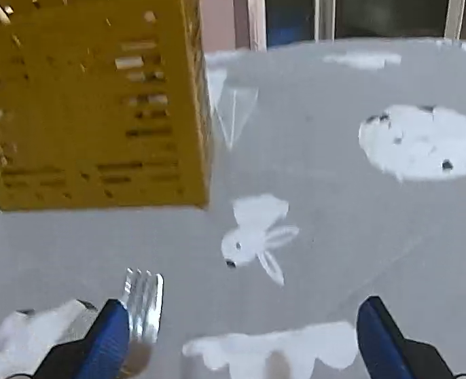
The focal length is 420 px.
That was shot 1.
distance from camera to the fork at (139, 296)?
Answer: Approx. 20.6 cm.
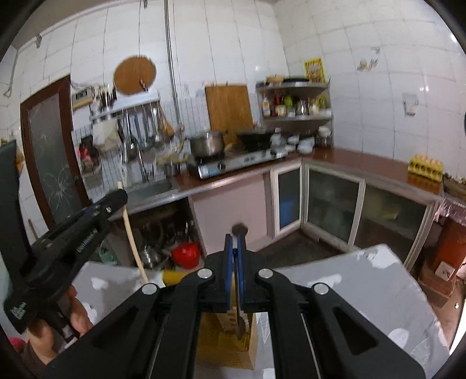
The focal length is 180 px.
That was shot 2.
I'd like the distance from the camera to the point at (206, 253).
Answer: Approx. 118.4 cm.
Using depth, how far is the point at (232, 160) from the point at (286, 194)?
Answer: Approx. 54.0 cm.
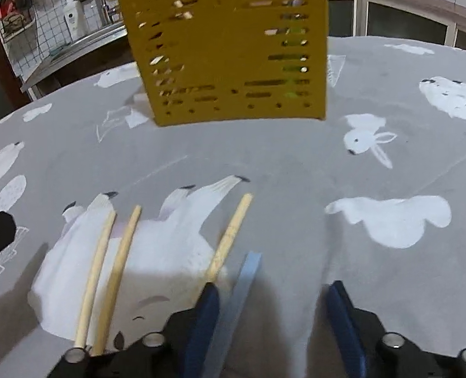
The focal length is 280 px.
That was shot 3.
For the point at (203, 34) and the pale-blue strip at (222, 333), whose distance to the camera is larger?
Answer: The point at (203, 34).
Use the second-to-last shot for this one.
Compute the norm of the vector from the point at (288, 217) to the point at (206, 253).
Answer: Approx. 75.8 cm.
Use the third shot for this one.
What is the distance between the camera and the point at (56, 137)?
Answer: Approx. 29.4 cm.
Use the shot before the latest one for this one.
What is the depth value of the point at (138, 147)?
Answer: Approx. 119.3 cm.
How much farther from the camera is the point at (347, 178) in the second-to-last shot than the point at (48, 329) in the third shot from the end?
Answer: 82.1 cm.
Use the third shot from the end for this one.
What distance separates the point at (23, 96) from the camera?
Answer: Approx. 21.0 cm.
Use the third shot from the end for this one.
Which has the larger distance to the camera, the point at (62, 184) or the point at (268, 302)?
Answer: The point at (62, 184).
